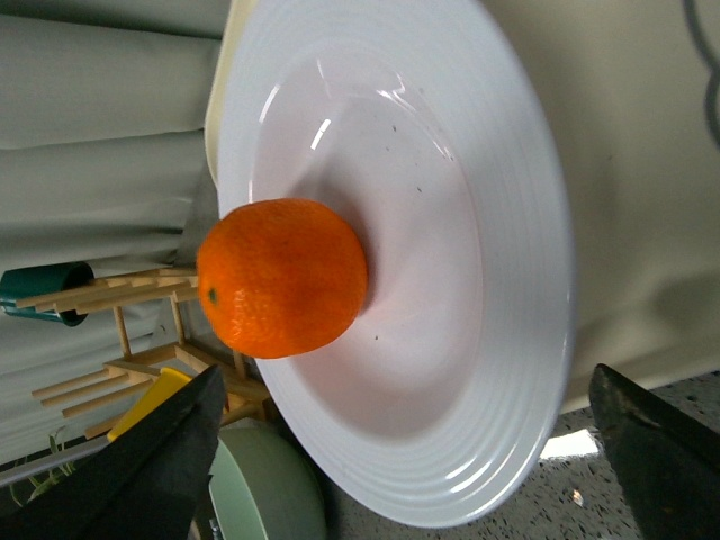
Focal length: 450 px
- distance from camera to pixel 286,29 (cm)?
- It's roughly 19.6 centimeters from the lens.
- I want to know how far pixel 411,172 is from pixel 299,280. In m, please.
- Looks like 0.063 meters.
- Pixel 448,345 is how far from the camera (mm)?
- Estimated at 184 millimeters.
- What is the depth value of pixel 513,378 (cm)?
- It's roughly 12.9 centimeters from the lens.
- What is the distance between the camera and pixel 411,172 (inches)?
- Close to 7.1 inches.
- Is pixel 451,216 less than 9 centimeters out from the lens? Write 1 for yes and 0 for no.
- 0
